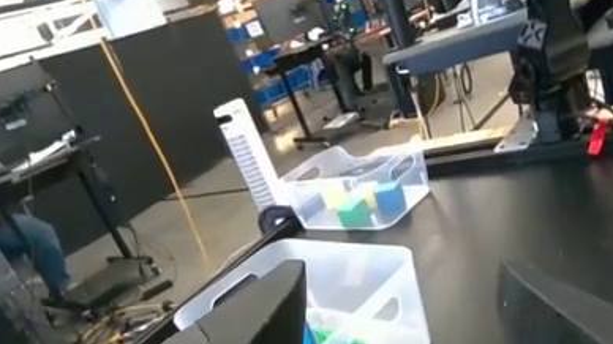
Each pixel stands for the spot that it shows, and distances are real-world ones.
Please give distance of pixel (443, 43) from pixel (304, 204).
0.57 meters

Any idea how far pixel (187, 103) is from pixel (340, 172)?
4.44 meters

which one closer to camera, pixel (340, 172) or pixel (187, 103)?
Pixel (340, 172)

